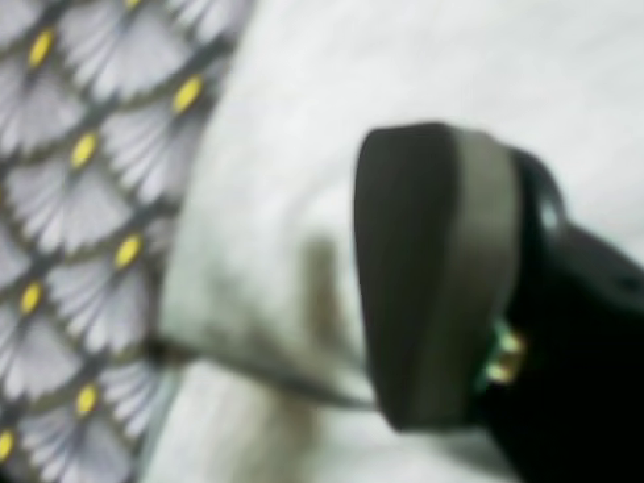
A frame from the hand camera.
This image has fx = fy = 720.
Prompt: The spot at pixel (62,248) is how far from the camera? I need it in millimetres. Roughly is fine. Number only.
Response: 171

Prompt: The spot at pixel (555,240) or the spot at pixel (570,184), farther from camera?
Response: spot at pixel (570,184)

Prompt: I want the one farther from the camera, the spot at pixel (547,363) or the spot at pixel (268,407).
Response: spot at pixel (268,407)

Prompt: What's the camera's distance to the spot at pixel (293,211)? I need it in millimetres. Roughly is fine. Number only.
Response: 172

